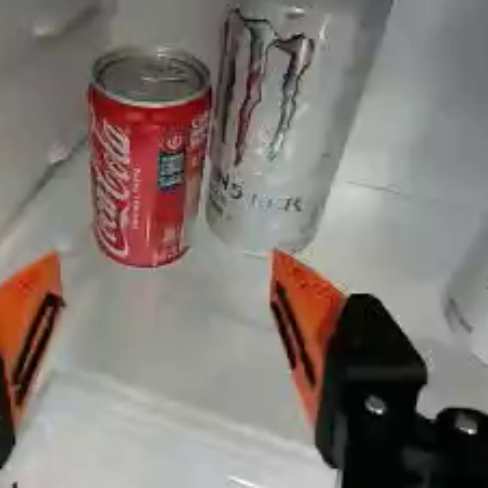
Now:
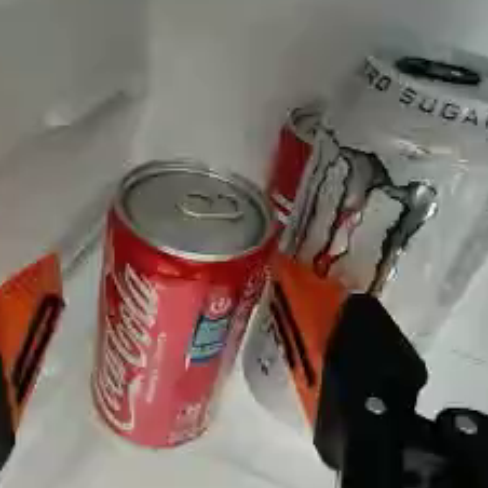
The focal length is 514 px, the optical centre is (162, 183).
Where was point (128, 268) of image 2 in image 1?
[106, 123]
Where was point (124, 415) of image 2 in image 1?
[119, 244]
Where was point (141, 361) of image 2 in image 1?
[125, 195]
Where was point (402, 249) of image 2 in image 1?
[296, 89]
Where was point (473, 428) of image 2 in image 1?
on the gripper
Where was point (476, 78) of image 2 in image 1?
out of view
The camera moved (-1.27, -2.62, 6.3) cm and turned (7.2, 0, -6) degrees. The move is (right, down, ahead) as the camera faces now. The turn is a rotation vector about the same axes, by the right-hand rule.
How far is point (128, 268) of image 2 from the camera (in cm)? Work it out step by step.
Same point in image 1: (106, 123)
Lens distortion: small
With the camera's turn undone = (106, 123) rotated by (-7.2, 0, 6) degrees = (110, 182)
Disparity in y = 182 - 268 = -86 px
Pixels from centre = 182 - 183 = -1 px
Depth = (focal length × move down - pixels from centre × move ahead) / disparity = (514 × (-2.62) - (-1) × 6.3) / (-86) = (-1346.68 - (-6.3)) / (-86) = -1340.38 / (-86) = 15.6 cm
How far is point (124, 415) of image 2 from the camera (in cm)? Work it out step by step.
Same point in image 1: (119, 244)
Lens distortion: small
With the camera's turn undone = (119, 244) rotated by (-7.2, 0, 6) degrees = (108, 306)
Disparity in y = 306 - 415 = -109 px
Pixels from centre = 306 - 183 = 123 px
Depth = (focal length × move down - pixels from centre × move ahead) / disparity = (514 × (-2.62) - 123 × 6.3) / (-109) = (-1346.68 - 774.9) / (-109) = -2121.58 / (-109) = 19.5 cm
